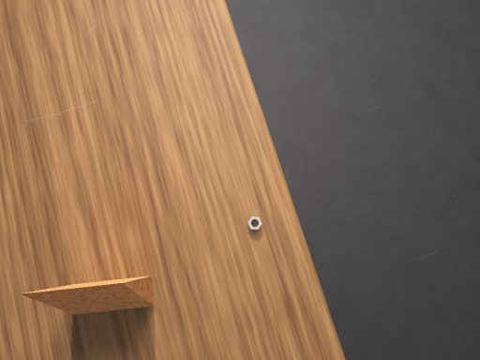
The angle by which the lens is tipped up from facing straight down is 11 deg.
